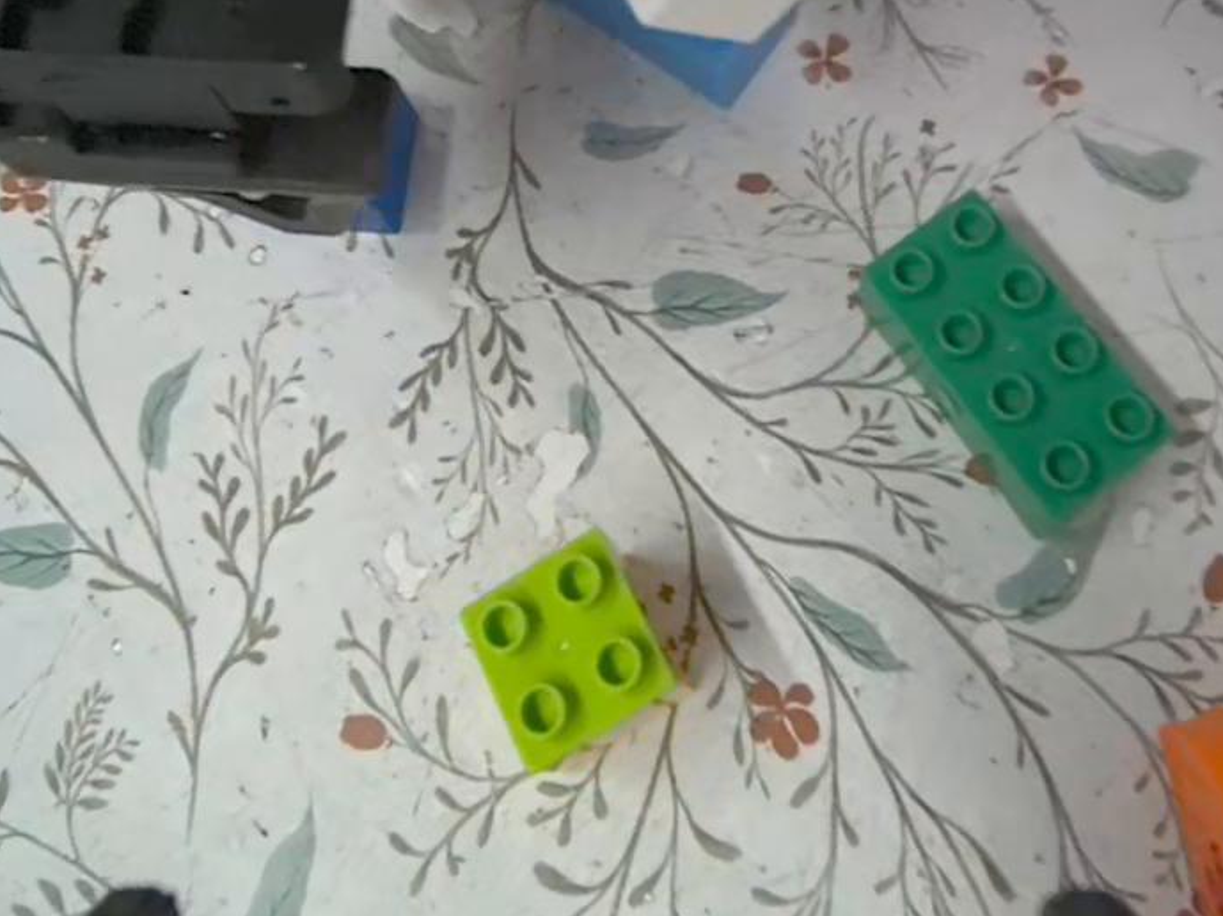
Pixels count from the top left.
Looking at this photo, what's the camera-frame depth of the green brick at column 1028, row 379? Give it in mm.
Around 249 mm.
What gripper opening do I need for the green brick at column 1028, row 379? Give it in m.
Around 0.034 m.
